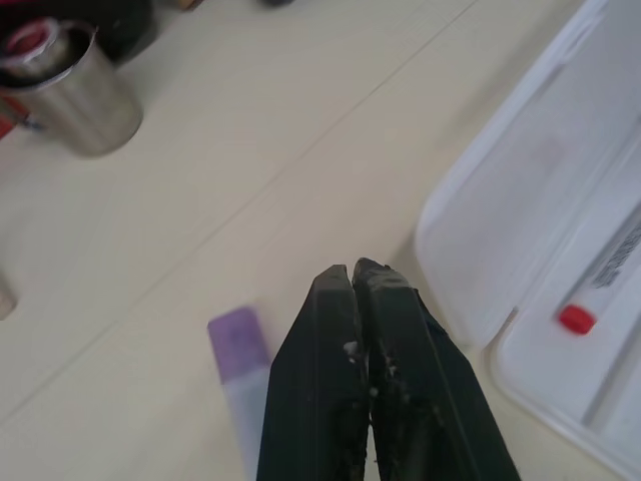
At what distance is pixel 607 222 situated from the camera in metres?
0.205

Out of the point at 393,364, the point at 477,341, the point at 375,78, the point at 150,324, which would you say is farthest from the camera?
the point at 375,78

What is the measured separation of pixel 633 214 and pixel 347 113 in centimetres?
18.8

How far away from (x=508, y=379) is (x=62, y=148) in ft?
1.237

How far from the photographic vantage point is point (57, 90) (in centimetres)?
27.1

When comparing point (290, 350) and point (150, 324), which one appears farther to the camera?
point (150, 324)

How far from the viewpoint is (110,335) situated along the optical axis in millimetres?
242

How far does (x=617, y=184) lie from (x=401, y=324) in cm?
21.3

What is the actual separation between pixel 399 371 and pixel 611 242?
19.6cm

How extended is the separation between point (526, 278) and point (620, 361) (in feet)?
0.172

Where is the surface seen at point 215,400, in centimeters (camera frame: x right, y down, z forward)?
(-5.4, 8.2, 20.6)

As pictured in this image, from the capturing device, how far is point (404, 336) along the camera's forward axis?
0.214 ft

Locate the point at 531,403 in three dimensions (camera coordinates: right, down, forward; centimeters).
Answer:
(9.4, 7.1, 17.4)

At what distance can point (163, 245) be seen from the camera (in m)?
0.268

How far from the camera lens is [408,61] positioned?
309 millimetres

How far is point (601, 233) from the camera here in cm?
20.3

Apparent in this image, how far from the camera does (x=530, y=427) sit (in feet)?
0.561

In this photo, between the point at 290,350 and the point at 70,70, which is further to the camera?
the point at 70,70

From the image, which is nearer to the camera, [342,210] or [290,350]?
[290,350]

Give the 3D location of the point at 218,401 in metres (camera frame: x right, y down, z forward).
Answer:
(-0.052, 0.082, 0.206)

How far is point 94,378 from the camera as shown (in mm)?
230

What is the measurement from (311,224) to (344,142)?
7.0 centimetres

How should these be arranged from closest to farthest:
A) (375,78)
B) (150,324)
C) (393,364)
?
(393,364), (150,324), (375,78)
